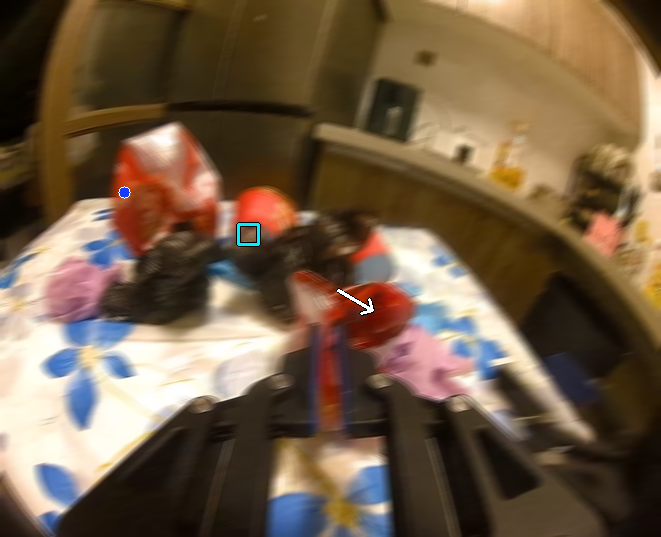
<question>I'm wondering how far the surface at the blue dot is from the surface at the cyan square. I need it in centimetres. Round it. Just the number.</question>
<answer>11</answer>
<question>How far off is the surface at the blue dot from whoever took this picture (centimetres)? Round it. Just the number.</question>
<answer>13</answer>
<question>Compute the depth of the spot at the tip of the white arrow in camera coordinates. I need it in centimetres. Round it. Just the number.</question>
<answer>12</answer>
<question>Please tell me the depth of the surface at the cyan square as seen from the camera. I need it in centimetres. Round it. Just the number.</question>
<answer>19</answer>
